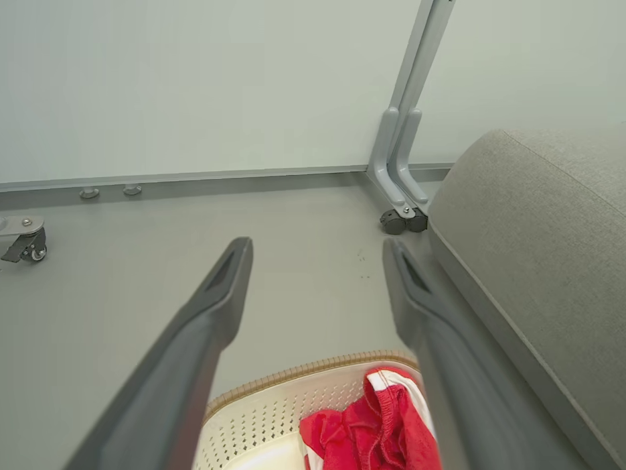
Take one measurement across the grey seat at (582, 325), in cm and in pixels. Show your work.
Real span ≈ 46.5 cm
Endpoints: (582, 131), (582, 454)
Span in pixels = 454 − 131 = 323 px
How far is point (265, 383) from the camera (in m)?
0.338
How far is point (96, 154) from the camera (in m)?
0.620
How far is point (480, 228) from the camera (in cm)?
53.7
